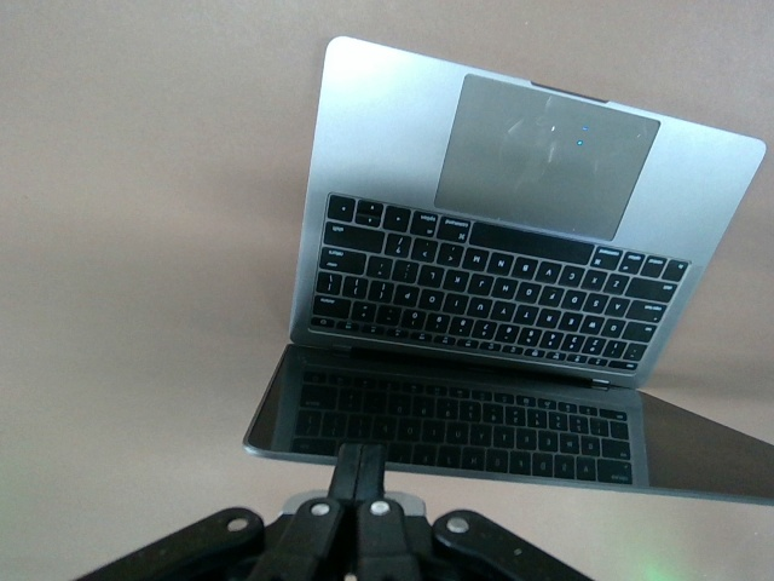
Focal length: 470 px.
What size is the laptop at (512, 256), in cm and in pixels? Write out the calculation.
Physical span ≈ 23.5 cm
Opposite edges: (466, 474), (548, 87)
Span in pixels = sqrt((548 - 466)^2 + (474 - 87)^2) = 396 px
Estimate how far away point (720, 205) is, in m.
0.332
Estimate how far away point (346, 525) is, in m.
0.117
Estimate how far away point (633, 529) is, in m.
0.485
